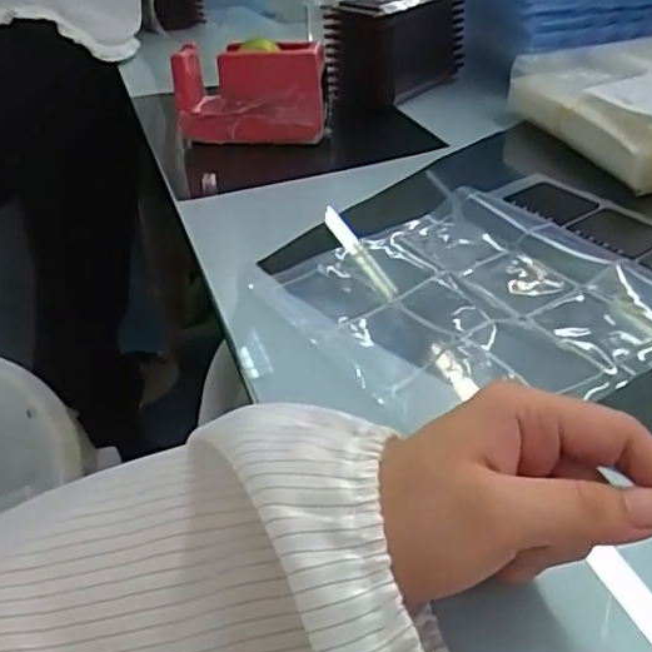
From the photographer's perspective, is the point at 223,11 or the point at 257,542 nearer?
the point at 257,542

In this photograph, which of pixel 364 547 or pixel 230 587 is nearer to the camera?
pixel 364 547

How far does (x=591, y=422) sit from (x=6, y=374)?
2.044 feet

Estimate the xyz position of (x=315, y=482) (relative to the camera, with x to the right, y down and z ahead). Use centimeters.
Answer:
(-0.3, 4.9, 23.1)

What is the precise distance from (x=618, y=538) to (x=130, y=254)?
52.96 inches

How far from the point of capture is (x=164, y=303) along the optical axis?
151.2cm

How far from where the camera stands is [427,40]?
2.428 ft

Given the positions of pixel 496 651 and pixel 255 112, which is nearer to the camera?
pixel 496 651

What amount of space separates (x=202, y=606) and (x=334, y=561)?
78 mm

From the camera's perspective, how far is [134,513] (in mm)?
289

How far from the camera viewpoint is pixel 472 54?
75.1 cm

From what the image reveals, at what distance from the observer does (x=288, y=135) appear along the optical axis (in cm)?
62.6

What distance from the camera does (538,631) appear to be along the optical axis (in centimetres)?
26.7

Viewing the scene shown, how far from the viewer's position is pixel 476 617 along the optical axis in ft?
0.894

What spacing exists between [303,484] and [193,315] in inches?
51.94

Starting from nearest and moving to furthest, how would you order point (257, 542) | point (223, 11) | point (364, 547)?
point (364, 547) < point (257, 542) < point (223, 11)

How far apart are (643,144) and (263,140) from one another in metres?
0.319

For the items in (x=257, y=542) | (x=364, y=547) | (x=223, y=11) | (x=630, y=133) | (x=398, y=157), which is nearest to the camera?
(x=364, y=547)

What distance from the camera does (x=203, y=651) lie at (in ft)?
0.857

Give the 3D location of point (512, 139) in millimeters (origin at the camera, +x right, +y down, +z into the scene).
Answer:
(183, -183, 676)

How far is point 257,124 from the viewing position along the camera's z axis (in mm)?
622

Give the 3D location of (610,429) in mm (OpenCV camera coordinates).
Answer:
(95, 34, 236)
